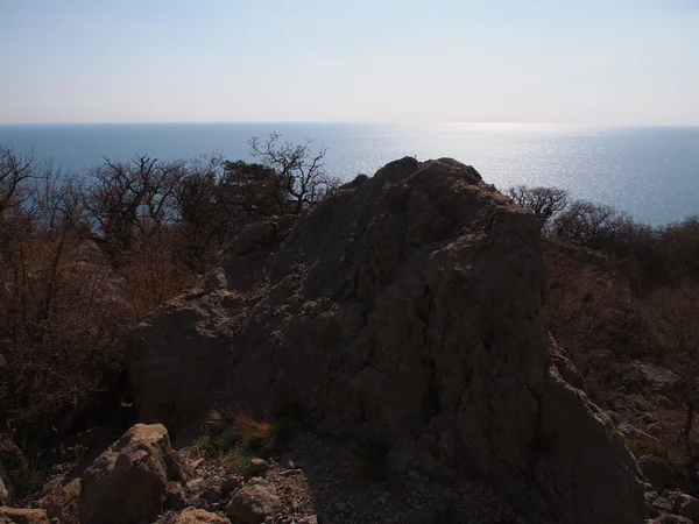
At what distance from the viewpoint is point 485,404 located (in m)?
5.40

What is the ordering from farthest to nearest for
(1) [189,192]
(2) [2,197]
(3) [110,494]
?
(1) [189,192] > (2) [2,197] > (3) [110,494]

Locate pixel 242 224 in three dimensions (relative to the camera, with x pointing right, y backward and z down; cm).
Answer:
(-428, -2328, -152)

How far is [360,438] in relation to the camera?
5.84 metres

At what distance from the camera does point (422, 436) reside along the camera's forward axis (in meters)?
5.52

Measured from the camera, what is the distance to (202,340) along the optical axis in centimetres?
777

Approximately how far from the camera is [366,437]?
5828mm

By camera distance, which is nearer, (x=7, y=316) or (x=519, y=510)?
(x=519, y=510)

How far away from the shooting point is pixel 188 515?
15.7ft

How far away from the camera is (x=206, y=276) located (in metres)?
8.85

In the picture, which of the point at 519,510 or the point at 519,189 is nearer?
the point at 519,510

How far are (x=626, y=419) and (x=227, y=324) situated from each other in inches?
277

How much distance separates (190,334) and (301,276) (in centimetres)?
170

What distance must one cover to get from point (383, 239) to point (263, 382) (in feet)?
7.26

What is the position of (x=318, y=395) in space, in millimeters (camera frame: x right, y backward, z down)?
(-338, -6348, 1461)

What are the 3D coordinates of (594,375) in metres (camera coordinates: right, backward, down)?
(5.17, -12.22, 2.40)

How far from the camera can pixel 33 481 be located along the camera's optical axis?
670 centimetres

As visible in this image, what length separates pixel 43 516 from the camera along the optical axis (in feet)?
17.2

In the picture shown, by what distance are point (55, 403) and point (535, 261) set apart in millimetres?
6409

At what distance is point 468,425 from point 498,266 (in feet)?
5.18

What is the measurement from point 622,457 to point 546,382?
89 centimetres

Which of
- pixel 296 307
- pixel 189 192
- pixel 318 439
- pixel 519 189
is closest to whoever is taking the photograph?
pixel 318 439

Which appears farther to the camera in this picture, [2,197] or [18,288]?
[2,197]
